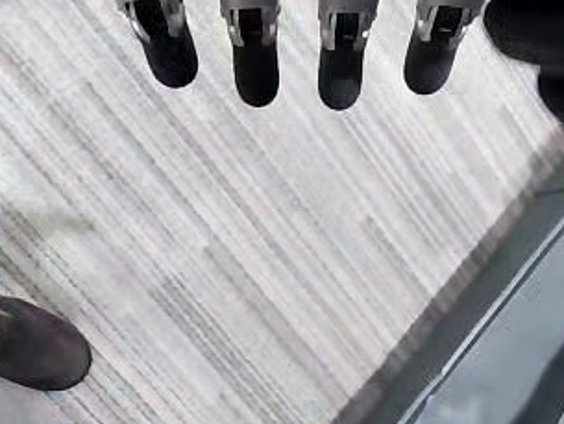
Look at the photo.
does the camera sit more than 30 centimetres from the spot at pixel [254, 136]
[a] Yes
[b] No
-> [a] Yes
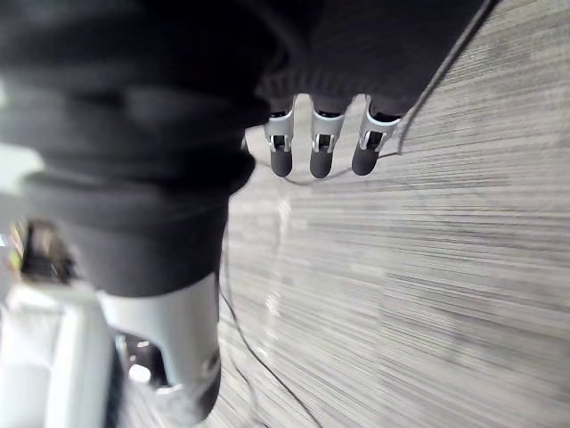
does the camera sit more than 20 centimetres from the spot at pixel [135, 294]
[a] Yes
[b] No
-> [b] No
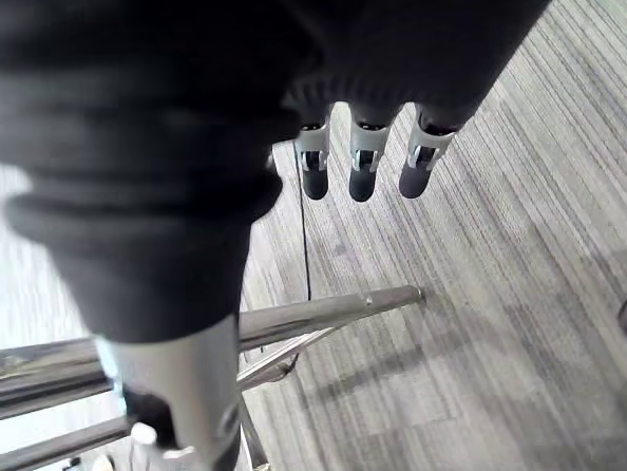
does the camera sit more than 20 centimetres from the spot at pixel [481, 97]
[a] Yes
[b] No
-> [b] No
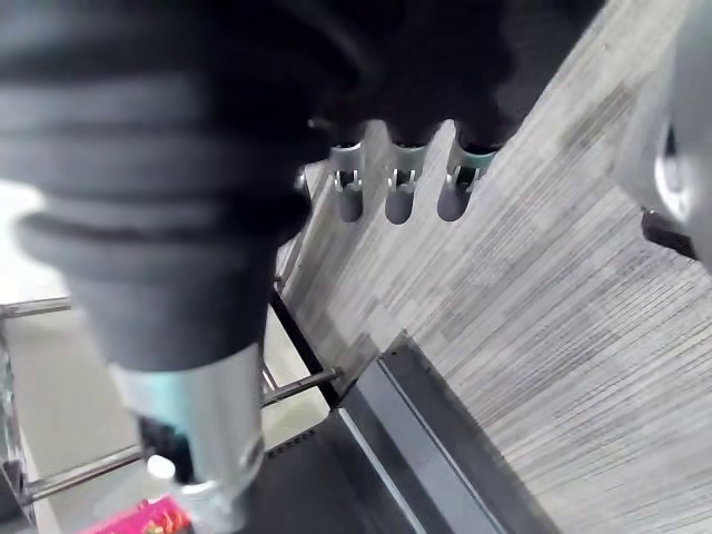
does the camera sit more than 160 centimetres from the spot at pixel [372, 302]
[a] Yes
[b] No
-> [b] No
